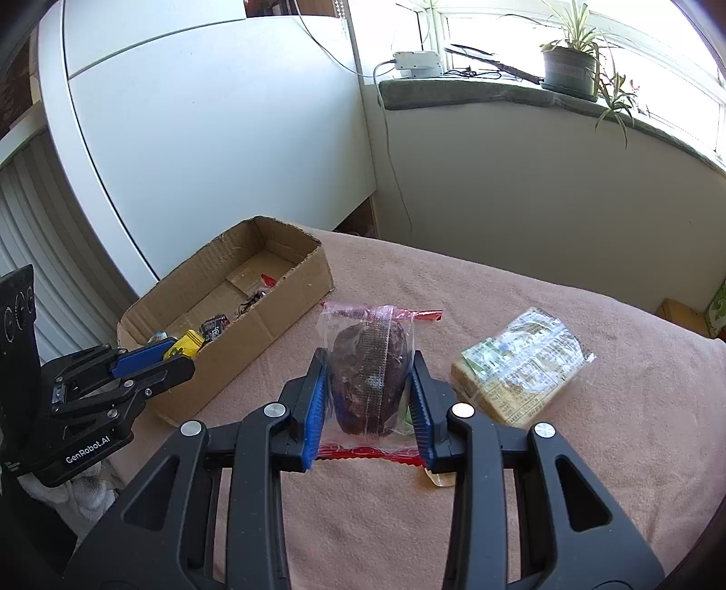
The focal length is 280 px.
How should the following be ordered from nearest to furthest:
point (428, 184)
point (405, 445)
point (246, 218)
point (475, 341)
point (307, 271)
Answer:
point (405, 445) < point (475, 341) < point (307, 271) < point (246, 218) < point (428, 184)

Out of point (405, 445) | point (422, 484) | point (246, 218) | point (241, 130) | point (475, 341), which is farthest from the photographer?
point (246, 218)

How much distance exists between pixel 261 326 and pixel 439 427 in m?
0.22

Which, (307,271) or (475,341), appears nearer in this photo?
(475,341)

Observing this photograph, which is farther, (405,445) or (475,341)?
(475,341)

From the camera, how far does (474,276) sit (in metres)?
0.31

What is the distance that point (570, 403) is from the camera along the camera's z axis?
0.18 meters

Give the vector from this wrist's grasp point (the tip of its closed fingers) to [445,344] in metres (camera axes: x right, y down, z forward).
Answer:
(0.075, 0.017, 0.122)

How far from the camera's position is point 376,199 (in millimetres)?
796

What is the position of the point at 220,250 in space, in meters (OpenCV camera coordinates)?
(-0.205, -0.052, 0.361)

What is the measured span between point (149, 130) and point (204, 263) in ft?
0.69

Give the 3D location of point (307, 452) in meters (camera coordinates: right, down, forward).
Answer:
(-0.016, 0.047, 0.067)

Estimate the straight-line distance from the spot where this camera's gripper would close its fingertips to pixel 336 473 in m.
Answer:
0.12

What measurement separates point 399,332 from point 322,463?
0.16m

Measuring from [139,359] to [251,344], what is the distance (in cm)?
12.1

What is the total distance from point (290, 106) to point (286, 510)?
1.946 ft

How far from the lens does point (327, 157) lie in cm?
57.7

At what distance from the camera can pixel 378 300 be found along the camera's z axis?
30.4 cm

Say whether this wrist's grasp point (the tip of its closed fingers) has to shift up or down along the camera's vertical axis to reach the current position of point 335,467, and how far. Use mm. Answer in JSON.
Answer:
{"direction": "down", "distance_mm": 103}

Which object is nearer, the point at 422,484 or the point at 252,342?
the point at 422,484

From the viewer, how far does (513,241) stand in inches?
24.97

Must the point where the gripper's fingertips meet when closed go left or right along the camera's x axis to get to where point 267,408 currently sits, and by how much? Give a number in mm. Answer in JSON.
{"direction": "left", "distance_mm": 31}

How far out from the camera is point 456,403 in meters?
0.08

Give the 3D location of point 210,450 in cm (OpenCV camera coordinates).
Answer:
(-4.4, 4.6, 6.1)

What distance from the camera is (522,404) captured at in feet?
0.54

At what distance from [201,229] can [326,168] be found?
32.3 cm

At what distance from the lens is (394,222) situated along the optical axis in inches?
31.90
